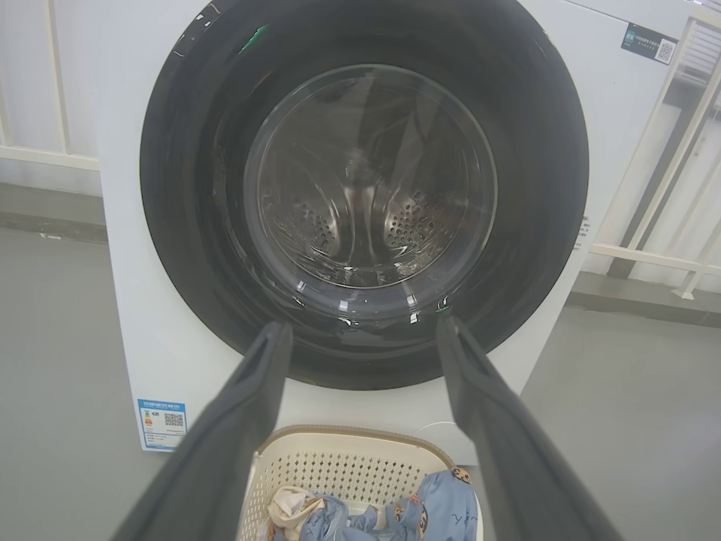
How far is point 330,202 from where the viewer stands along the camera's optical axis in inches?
19.06

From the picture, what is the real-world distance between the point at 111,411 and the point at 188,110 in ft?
1.960

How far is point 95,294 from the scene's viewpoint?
1.011 meters

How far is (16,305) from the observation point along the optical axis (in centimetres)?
92.0

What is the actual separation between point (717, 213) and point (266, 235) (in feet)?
6.319

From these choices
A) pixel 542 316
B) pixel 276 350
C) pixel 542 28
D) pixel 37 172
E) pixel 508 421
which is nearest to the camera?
pixel 508 421

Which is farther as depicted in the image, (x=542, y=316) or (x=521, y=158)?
(x=542, y=316)

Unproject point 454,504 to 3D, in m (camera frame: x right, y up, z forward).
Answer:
(0.116, -0.292, 0.438)

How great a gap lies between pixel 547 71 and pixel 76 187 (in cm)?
162.1

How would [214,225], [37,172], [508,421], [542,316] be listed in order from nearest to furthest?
[508,421] < [214,225] < [542,316] < [37,172]

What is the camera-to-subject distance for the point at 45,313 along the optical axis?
2.972ft

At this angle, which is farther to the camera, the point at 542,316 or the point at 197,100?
the point at 542,316

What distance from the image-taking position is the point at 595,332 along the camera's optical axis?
129.1 centimetres

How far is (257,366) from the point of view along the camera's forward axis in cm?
9.0

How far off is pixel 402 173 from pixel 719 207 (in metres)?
1.770

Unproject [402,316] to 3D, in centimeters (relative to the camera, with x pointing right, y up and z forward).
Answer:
(6.1, -6.7, 51.9)

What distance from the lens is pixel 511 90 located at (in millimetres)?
377

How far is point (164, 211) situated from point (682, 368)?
154.3 centimetres

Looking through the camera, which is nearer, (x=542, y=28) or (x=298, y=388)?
(x=542, y=28)

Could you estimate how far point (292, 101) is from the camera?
405mm

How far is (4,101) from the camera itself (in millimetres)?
1199

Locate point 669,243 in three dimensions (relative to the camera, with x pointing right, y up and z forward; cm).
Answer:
(137.2, 12.4, 156.2)

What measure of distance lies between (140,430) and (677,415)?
1.267 m
